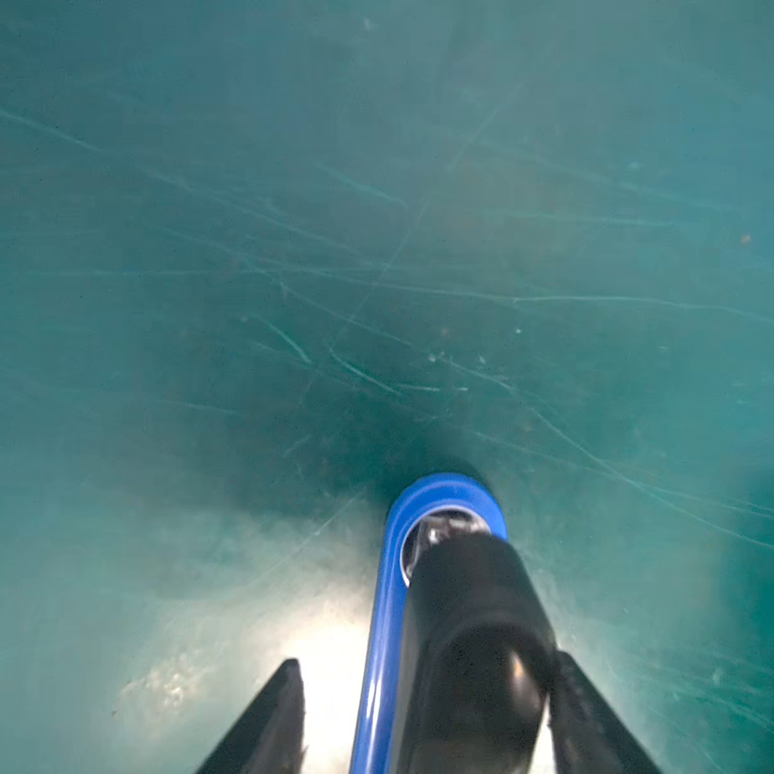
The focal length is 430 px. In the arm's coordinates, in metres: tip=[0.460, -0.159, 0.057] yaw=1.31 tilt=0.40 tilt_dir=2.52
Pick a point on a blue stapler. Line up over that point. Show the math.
Blue stapler: pixel (379, 603)
Where the gripper would land: (422, 659)
Gap right in the image ≈ -0.006 m
Gap up in the image ≈ -0.007 m (measured in the arm's xy plane; from this camera angle, the point appears above the landing spot)
Image right, in the arm's axes = (cos(yaw), sin(yaw)) = (cos(1.31), sin(1.31)) = (0.258, 0.966)
Image up, in the arm's axes = (-sin(yaw), cos(yaw)) = (-0.966, 0.258)
Move = gap right × image right + gap up × image up = -0.006 × (0.258, 0.966) + (-0.007) × (-0.966, 0.258) = (0.005, -0.008) m
New position = tip + move = (0.460, -0.159) + (0.005, -0.008) = (0.465, -0.167) m
Distance to move = √(0.005² + (-0.008)²) = 0.009 m
Lined up before moving (within 0.02 m)? 0.009 < 0.02, so yes
